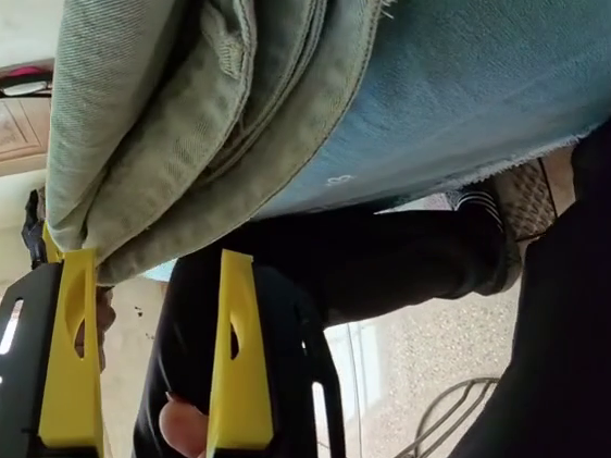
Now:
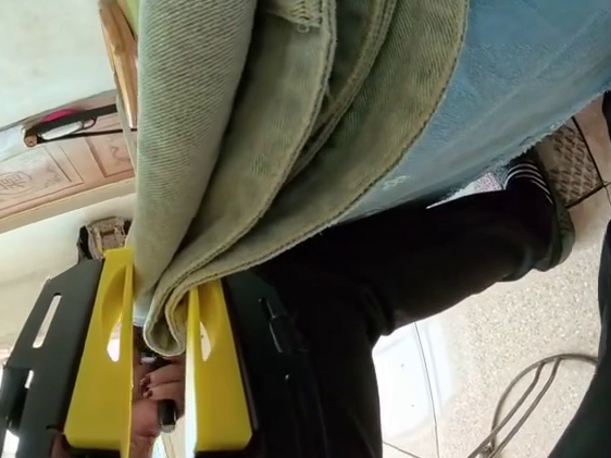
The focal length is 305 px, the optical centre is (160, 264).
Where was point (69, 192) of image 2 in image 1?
[22, 152]
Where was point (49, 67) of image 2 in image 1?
[21, 22]
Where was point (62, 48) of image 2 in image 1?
[38, 4]
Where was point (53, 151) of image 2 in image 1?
[13, 108]
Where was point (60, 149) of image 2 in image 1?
[20, 107]
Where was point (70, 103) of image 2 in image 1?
[36, 61]
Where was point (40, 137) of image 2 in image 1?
[1, 92]
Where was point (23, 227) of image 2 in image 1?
out of view
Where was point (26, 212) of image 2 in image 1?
out of view
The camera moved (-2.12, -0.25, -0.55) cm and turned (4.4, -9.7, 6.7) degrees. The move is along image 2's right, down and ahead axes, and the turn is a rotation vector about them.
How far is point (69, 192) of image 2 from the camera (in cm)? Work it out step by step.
Match in image 1: (22, 152)
Lens distortion: too large to triangulate
Depth ≈ 234.2 cm
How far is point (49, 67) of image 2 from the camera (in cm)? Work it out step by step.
Match in image 1: (21, 22)
Lens distortion: too large to triangulate
Depth ≈ 111.9 cm
